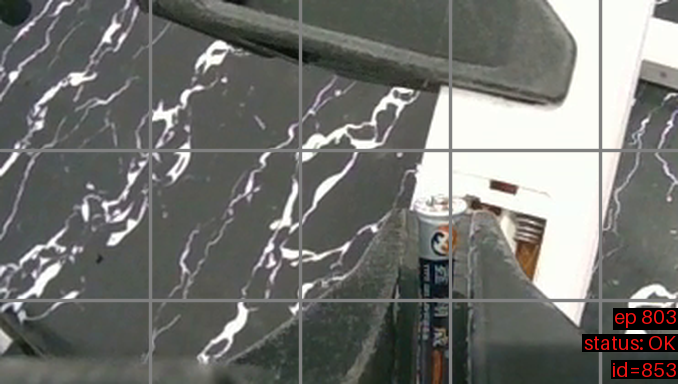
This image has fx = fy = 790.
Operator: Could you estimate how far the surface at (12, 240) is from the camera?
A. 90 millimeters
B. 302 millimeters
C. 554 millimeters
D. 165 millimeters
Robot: C. 554 millimeters
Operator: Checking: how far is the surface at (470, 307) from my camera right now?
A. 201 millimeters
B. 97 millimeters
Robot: B. 97 millimeters
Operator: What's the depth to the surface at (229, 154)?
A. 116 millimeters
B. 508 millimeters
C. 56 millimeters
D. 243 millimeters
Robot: B. 508 millimeters
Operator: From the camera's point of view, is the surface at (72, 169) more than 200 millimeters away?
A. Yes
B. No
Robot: A. Yes
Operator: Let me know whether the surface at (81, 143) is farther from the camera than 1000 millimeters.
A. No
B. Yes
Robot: A. No
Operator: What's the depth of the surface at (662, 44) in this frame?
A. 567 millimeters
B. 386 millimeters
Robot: B. 386 millimeters
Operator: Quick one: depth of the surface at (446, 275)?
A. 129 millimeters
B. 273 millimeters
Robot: A. 129 millimeters
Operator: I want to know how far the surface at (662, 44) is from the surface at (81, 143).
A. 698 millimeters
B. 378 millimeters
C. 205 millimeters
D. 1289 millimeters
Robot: B. 378 millimeters
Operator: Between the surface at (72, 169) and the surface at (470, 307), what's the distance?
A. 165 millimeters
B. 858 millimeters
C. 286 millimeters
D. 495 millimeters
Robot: D. 495 millimeters
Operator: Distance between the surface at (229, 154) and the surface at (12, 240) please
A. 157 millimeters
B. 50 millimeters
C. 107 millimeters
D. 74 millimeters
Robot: A. 157 millimeters
